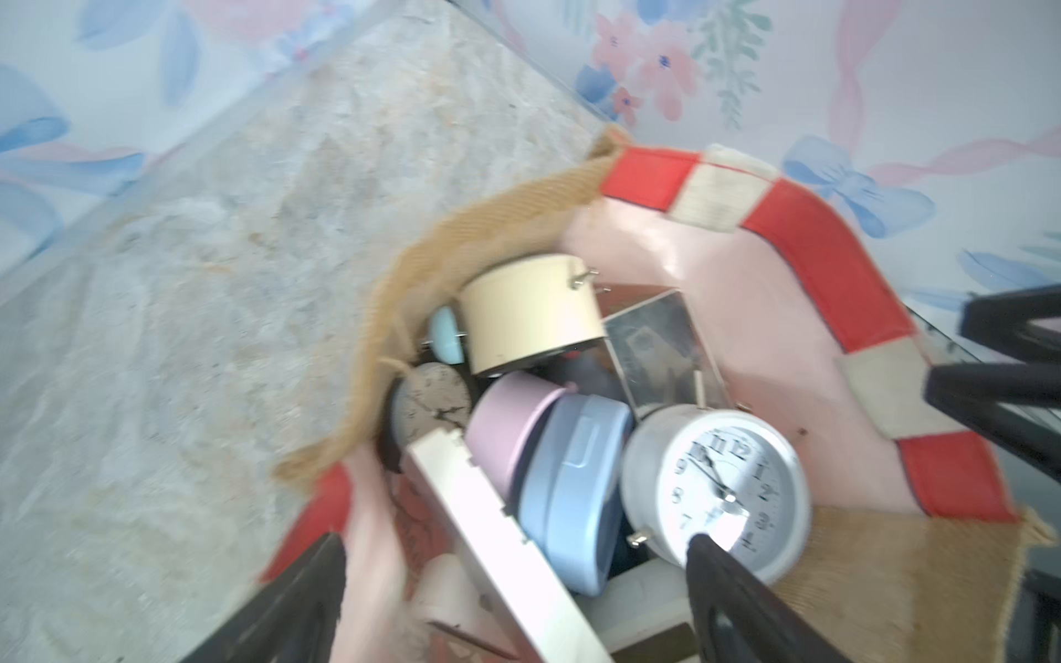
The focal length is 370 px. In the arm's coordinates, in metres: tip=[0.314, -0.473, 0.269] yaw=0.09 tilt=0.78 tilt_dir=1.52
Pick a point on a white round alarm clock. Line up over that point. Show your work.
White round alarm clock: at (718, 487)
Going straight down, the gripper lands at: (498, 505)
Gap right in the picture ≈ 0.114 m
Gap up in the picture ≈ 0.008 m
Picture right, in the arm's axes = (cos(yaw), sin(yaw)) = (cos(0.09), sin(0.09)) = (0.996, 0.090)
Picture up, in the arm's axes = (-sin(yaw), cos(yaw)) = (-0.090, 0.996)
Move = gap right * picture right + gap up * picture up = 0.114 * (0.996, 0.090) + 0.008 * (-0.090, 0.996) = (0.113, 0.018) m
Target = tip + move = (0.314, -0.473) + (0.113, 0.018) = (0.427, -0.455) m
Length of the move = sqrt(0.113^2 + 0.018^2) = 0.114 m
Lined up before the move (within 0.02 m)? 0.114 >= 0.02, so no
